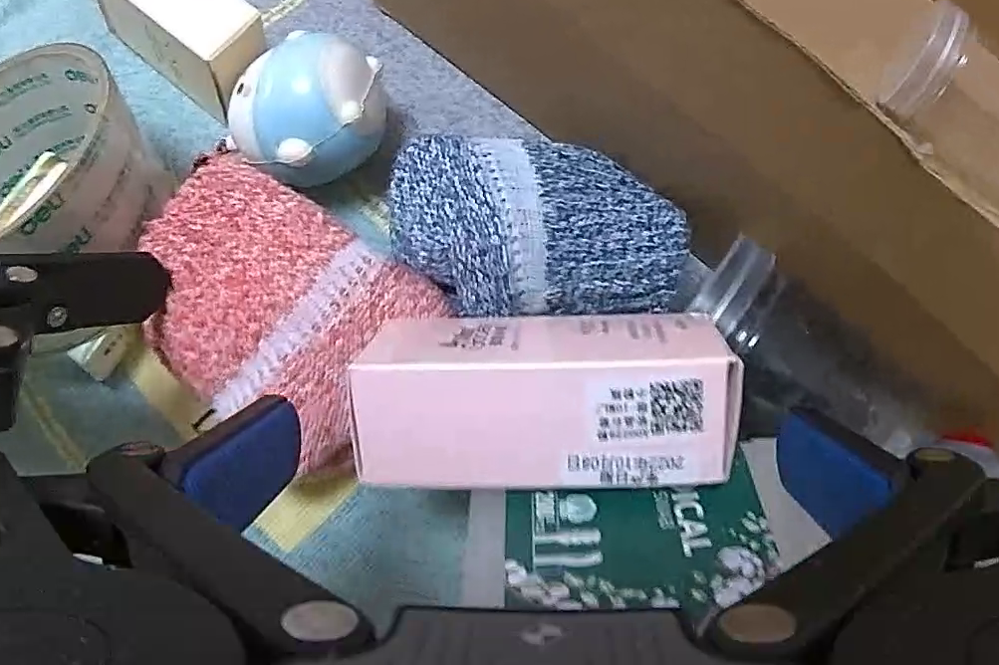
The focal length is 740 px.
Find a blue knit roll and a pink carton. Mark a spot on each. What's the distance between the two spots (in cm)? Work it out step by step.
Blue knit roll: pixel (526, 221), depth ≈ 19.6 cm
Pink carton: pixel (542, 414), depth ≈ 14.5 cm
Difference in the image plane ≈ 4.0 cm
Depth difference = 19.6 − 14.5 = 5.1 cm
Total distance = √(difference in the image plane² + depth difference²) = √(4.0² + 5.1²) = 6.5 cm
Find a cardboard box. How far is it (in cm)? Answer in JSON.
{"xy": [665, 70], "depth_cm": 18.2}
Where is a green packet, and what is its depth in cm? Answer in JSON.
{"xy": [626, 540], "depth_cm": 13.9}
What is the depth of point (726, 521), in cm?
14.2
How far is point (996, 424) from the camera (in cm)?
18.4
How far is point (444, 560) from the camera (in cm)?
19.3
